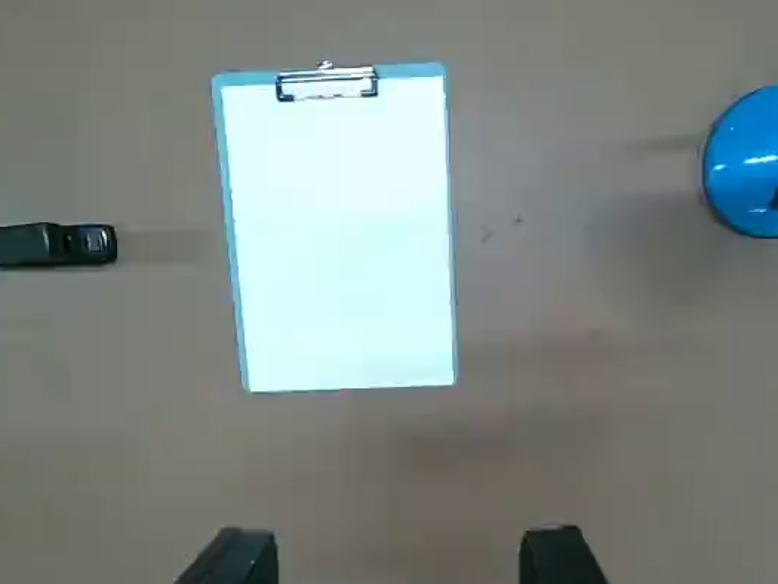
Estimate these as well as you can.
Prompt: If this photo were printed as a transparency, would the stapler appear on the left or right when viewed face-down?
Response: right

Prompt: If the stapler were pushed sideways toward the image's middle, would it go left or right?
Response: right

